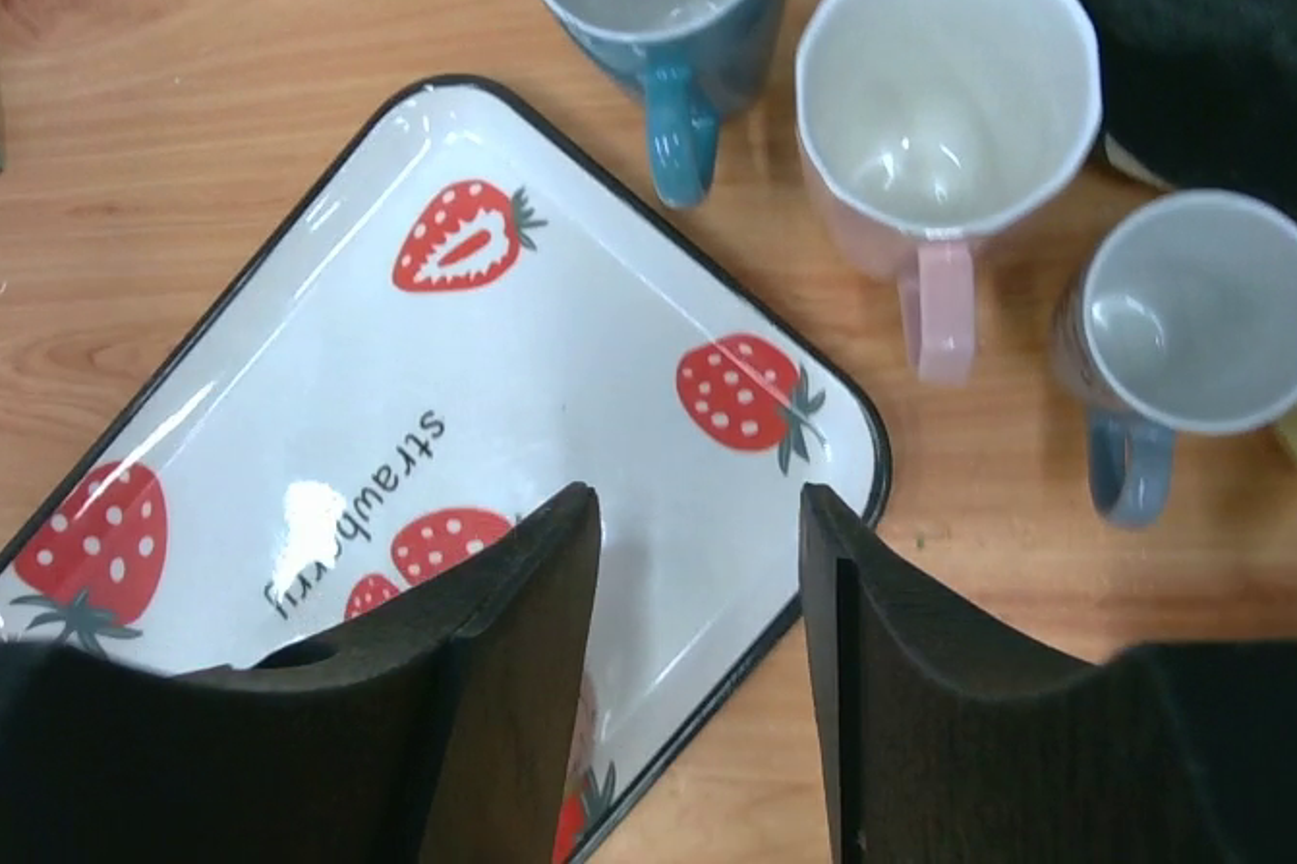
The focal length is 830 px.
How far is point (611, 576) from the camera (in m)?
0.33
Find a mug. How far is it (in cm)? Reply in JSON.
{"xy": [1197, 308], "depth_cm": 28.2}
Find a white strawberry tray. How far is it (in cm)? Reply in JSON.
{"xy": [474, 343], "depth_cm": 34.8}
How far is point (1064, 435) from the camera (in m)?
0.32
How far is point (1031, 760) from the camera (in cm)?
4.4
